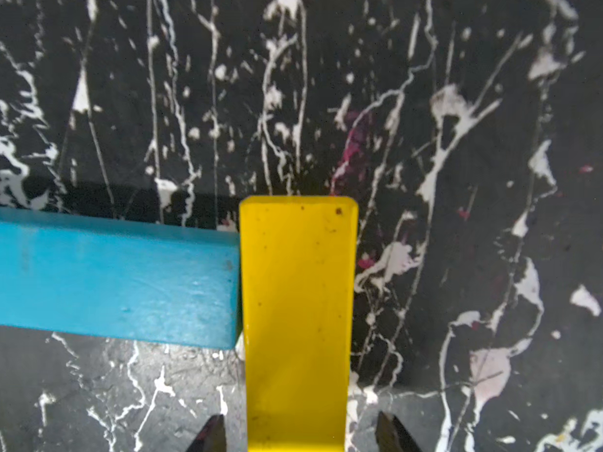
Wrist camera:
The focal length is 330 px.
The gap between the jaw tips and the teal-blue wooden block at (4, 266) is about 0.093 meters.
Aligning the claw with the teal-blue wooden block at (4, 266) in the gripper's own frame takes 0.082 meters to the left and 0.044 meters up.
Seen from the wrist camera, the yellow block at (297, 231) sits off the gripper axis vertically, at 0.054 meters up.
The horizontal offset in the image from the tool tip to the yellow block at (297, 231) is 0.003 meters to the left.
